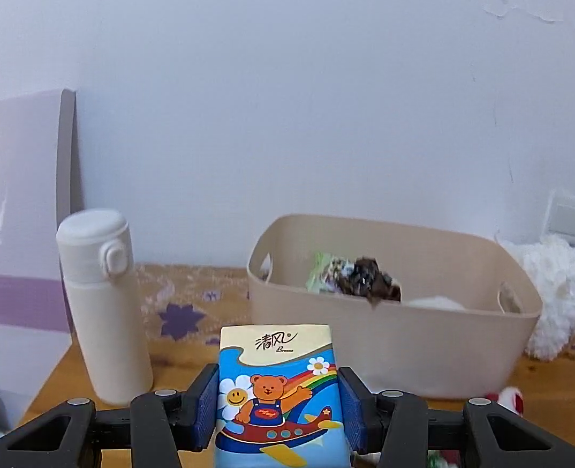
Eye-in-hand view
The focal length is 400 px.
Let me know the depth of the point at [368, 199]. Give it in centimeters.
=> 57.9 cm
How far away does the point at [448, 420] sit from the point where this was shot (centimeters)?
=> 9.0 cm
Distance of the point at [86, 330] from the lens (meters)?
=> 0.295 m
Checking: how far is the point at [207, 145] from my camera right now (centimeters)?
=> 55.8 cm
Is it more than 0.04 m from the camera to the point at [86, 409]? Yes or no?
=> Yes
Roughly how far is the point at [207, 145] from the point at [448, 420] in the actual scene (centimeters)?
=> 52.4 cm
